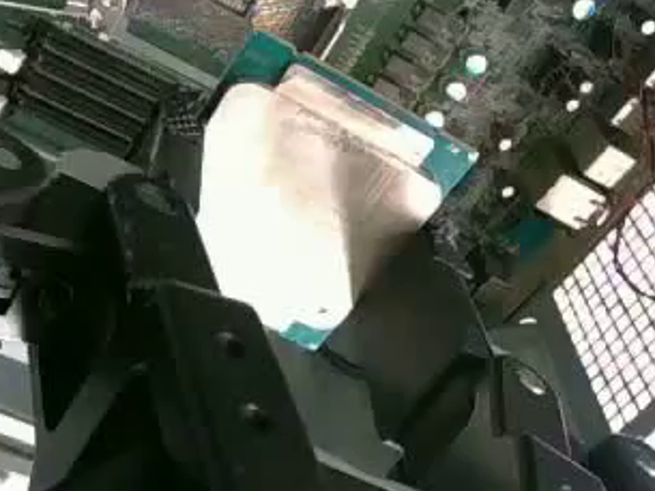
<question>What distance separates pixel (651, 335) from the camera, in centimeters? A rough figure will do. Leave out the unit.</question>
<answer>29</answer>
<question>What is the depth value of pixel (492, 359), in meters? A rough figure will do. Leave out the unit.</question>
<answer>0.12</answer>
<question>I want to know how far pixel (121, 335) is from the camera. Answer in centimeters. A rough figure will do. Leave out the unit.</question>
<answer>9</answer>
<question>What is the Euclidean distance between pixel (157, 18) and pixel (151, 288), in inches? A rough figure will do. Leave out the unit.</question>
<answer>9</answer>
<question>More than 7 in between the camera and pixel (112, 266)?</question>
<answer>no</answer>
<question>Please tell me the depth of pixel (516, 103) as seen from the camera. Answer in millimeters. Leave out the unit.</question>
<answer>338</answer>
